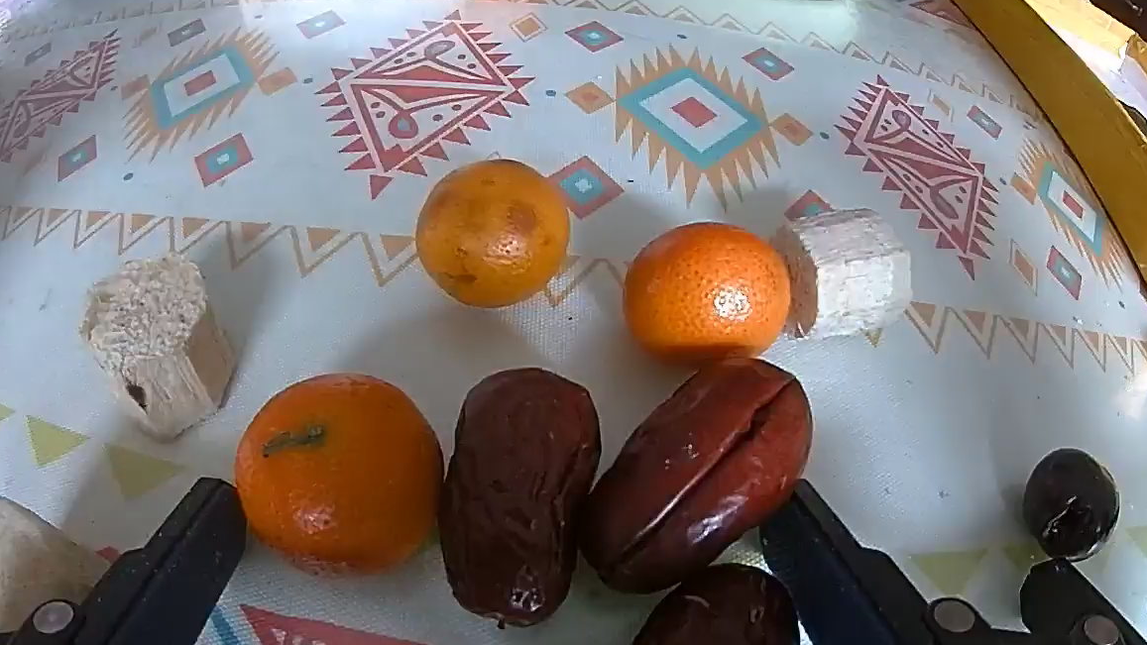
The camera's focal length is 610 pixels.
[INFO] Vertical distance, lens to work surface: 4.6 inches
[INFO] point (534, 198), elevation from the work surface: 1.1 inches
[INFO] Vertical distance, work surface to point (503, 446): 1.0 inches
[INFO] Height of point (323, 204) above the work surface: 0.0 inches
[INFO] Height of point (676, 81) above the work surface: 0.0 inches
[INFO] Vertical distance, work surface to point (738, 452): 1.1 inches
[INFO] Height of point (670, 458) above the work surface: 1.1 inches
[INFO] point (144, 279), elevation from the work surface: 0.9 inches
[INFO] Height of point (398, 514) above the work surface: 0.9 inches
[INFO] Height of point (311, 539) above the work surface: 1.0 inches
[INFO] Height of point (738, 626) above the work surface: 0.9 inches
